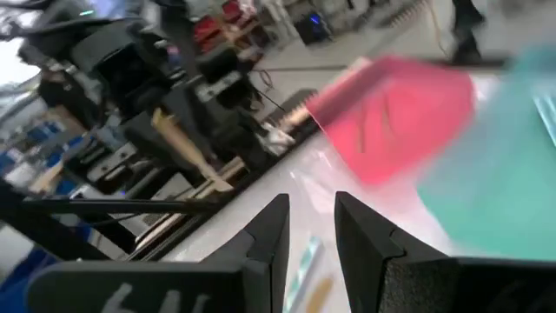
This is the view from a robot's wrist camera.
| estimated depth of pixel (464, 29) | 256.0 centimetres |
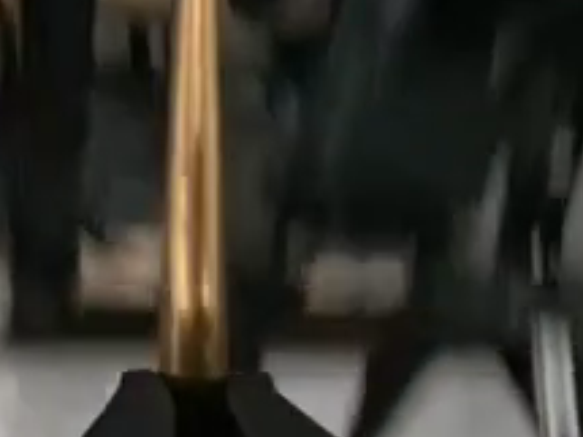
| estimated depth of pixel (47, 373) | 64.6 centimetres |
